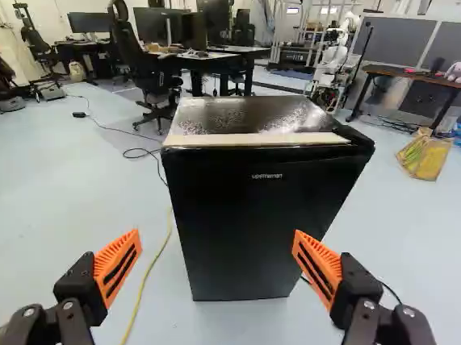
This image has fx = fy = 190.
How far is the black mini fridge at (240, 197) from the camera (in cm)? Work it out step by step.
Actual size: about 46.0 cm
Opposite edges: (170, 199), (347, 195)
Size in the image = sqrt((347 - 170)^2 + (199 - 195)^2) = 177 px
Distance from the camera = focal length * actual size / size in the image = 190 * 46.0 / 177 = 49.4 cm
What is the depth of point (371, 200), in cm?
149.7
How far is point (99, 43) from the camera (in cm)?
397.4
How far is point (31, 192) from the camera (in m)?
1.585
